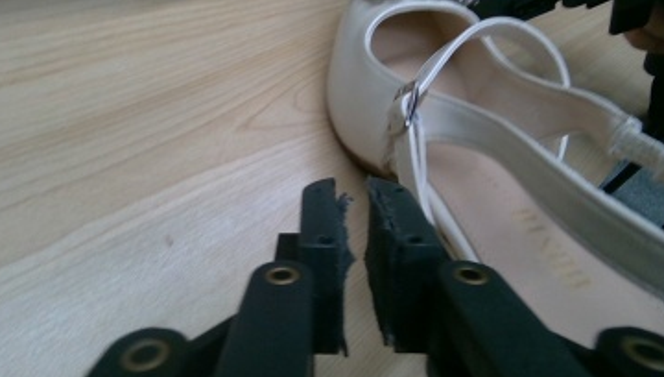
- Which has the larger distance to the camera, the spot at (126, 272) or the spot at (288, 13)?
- Between the spot at (126, 272) and the spot at (288, 13), the one lying at greater depth is the spot at (288, 13).
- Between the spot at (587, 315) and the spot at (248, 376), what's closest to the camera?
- The spot at (587, 315) and the spot at (248, 376) differ in depth, and the closer of them is the spot at (248, 376).
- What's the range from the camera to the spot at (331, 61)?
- The spot at (331, 61) has a depth from the camera of 19.8 centimeters.
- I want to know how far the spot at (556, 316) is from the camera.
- The distance from the camera to the spot at (556, 316) comes out to 18.1 centimeters.
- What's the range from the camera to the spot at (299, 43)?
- The scene depth at the spot at (299, 43) is 21.5 centimeters.
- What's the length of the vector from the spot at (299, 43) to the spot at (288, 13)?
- The distance of the spot at (299, 43) from the spot at (288, 13) is about 2.3 centimeters.
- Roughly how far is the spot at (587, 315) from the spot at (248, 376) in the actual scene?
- The real-world distance between the spot at (587, 315) and the spot at (248, 376) is approximately 19.0 centimeters.
